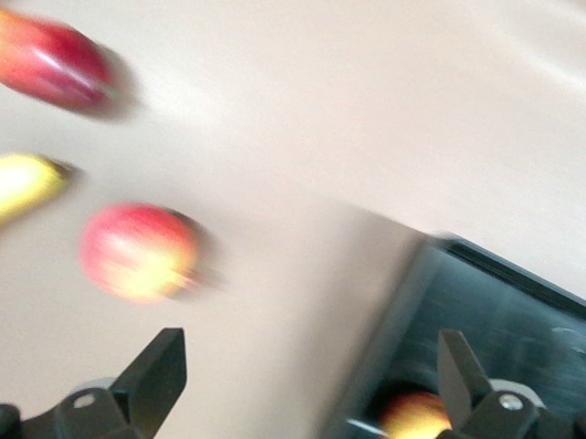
(1) If something were placed exactly halfway between the red fruit near (x=41, y=59) and the apple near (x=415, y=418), would it appear to the left of the red fruit near (x=41, y=59)?
a: yes
b: no
Solution: b
(2) Nudging the banana so it sits further from the image's vertical centre line means moving it which way, left or right?
a: right
b: left
Solution: b
(3) Taking the top-left corner as the origin, which would have the maximum y pixel coordinate, the banana or the red fruit near (x=41, y=59)?
a: the banana
b: the red fruit
Solution: a
(4) Suppose the camera faces due south. Is the apple on the west or east side of the banana?
a: east
b: west
Solution: b
